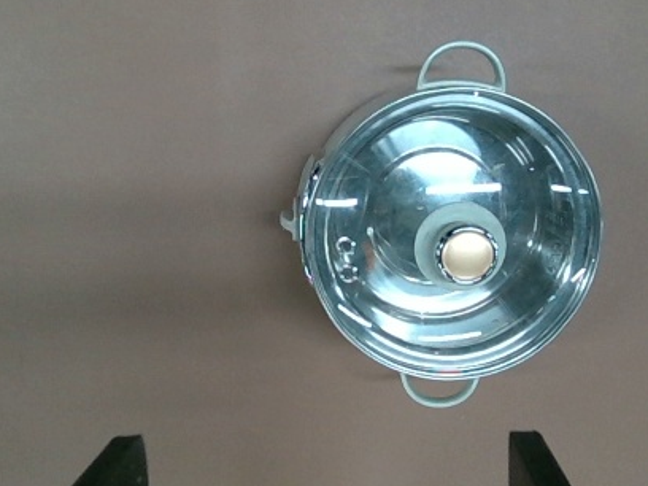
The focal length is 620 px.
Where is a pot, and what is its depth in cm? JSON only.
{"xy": [448, 242], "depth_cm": 45.1}
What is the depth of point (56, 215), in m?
0.60
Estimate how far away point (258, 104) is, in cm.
59.6
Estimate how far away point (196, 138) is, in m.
0.60
